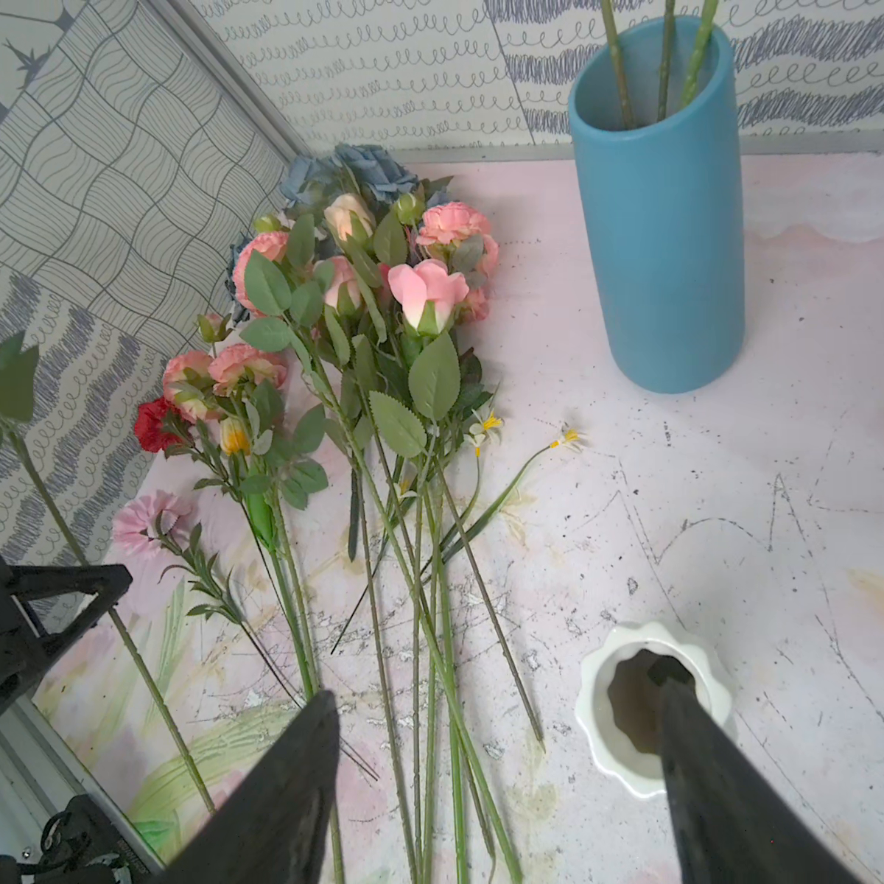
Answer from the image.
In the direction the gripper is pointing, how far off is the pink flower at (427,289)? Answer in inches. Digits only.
13.2
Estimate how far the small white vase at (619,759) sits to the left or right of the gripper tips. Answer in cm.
4.2 to the right
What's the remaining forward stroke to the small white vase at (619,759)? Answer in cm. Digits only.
4.2
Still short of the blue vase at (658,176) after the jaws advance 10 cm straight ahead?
Yes
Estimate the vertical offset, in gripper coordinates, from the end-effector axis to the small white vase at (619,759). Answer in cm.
8.0 down
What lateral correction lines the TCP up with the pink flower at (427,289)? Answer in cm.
5.4 to the left
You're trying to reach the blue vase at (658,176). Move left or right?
right
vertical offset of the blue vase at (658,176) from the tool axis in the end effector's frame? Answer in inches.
3.3 up
